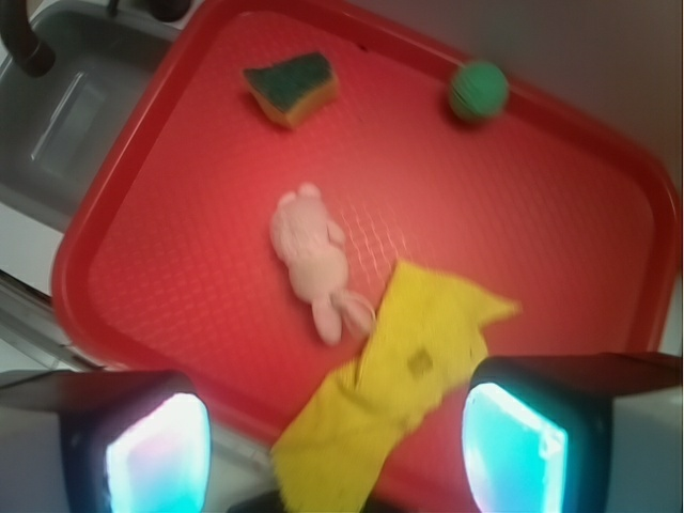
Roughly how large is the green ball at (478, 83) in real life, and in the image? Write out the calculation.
Real span: about 4.4 cm
Opposite edges: (478, 61), (478, 120)
Span in the image = 120 - 61 = 59 px
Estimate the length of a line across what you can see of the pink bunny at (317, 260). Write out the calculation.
Real span: about 10.5 cm
Opposite edges: (287, 193), (349, 328)
Span in the image = sqrt((349 - 287)^2 + (328 - 193)^2) = 149 px
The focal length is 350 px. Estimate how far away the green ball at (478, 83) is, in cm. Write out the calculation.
Distance = focal length * real span / span in the image = 350 * 4.4 / 59 = 26.1 cm
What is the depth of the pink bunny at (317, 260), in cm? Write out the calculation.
Distance = focal length * real span / span in the image = 350 * 10.5 / 149 = 24.7 cm
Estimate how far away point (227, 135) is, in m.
0.27
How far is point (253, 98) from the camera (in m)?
0.27
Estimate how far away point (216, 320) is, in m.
0.25
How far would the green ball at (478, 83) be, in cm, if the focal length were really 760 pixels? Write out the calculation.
Distance = focal length * real span / span in the image = 760 * 4.4 / 59 = 56.7 cm
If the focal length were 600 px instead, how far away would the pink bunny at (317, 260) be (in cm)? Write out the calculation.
Distance = focal length * real span / span in the image = 600 * 10.5 / 149 = 42.3 cm
